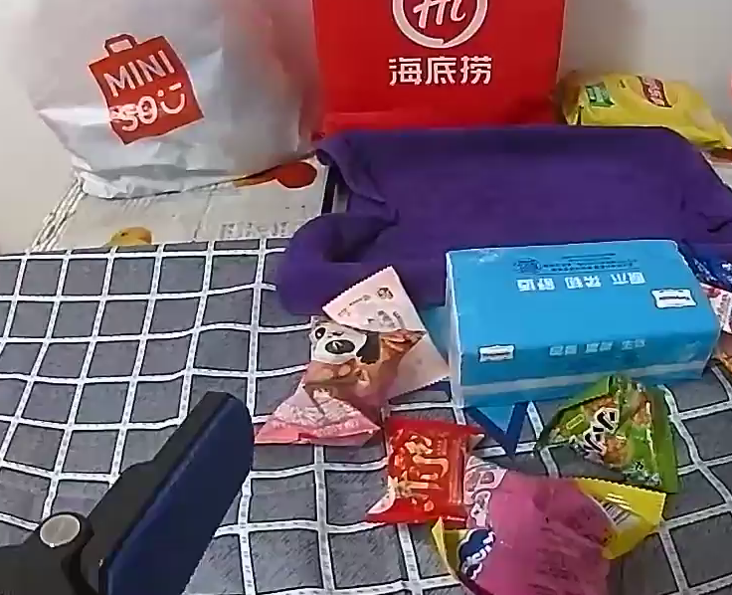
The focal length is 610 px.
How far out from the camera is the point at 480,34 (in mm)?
507

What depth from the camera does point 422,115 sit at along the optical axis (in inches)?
22.18

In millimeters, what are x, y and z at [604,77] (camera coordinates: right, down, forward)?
(257, -243, 606)

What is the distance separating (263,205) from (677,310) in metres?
0.36

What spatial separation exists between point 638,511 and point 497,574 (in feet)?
0.24

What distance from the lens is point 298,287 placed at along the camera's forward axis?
0.42m

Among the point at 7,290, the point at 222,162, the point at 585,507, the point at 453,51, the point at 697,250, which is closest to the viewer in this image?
the point at 585,507

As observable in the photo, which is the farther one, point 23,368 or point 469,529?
point 23,368

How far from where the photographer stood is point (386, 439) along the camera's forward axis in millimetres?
334

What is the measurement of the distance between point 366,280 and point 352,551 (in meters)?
0.17

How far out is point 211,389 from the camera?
1.252 feet

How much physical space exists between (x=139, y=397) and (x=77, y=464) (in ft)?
0.21

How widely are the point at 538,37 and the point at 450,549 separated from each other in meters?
0.44

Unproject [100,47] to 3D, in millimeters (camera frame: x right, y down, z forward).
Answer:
(-241, -203, 467)

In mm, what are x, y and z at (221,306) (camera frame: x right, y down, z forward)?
(-105, 8, 437)

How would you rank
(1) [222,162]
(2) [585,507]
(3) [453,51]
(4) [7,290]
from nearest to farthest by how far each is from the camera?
(2) [585,507]
(4) [7,290]
(3) [453,51]
(1) [222,162]

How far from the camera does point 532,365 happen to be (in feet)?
1.08

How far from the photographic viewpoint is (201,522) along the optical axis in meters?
0.09

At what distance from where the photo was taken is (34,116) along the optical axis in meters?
0.66

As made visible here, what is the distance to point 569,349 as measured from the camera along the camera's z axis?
1.056 feet

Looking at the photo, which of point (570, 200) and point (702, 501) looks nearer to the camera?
point (702, 501)

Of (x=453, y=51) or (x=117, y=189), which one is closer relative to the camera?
(x=453, y=51)

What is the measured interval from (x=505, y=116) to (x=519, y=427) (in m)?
0.33
